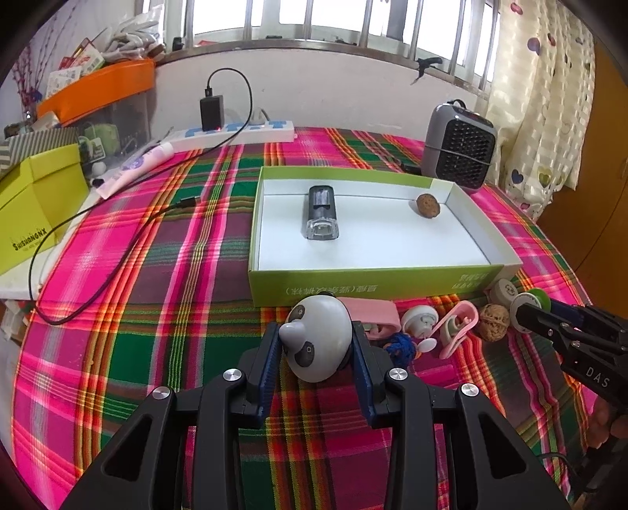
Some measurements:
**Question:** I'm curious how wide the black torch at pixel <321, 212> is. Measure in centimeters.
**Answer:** Around 2.5 cm.

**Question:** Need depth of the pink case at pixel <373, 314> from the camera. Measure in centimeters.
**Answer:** Around 13.7 cm.

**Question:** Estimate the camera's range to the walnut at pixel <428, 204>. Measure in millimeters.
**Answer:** Around 239 mm.

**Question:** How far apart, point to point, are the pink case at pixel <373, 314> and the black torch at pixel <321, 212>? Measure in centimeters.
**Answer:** Around 10.1 cm.

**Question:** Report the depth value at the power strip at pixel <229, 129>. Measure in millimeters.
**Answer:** Around 362 mm.

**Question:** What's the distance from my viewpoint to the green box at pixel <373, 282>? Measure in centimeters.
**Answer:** Around 15.0 cm.

